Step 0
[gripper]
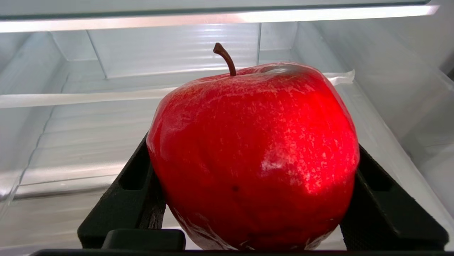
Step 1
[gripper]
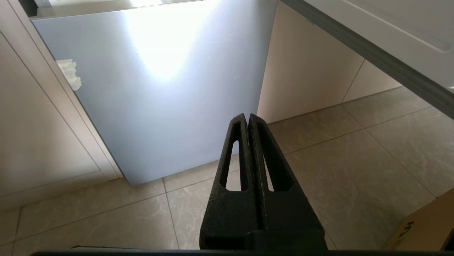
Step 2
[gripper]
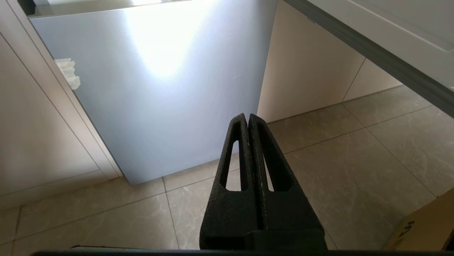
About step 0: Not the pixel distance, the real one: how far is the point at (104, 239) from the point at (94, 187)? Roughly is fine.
0.29 m
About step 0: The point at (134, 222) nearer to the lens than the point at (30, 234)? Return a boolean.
True
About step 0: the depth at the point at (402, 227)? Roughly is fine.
0.06 m from the camera.
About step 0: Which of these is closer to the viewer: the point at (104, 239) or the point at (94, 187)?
The point at (104, 239) is nearer.
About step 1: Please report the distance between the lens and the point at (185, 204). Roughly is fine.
Around 1.02 m.
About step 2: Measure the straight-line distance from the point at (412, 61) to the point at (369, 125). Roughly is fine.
It comes to 1.23 m.
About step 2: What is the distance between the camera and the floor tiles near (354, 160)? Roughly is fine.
I'd estimate 1.23 m.
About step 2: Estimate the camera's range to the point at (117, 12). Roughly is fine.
0.54 m.
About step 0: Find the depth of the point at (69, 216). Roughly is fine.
About 0.29 m.
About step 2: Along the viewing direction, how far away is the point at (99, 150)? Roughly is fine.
The depth is 0.92 m.
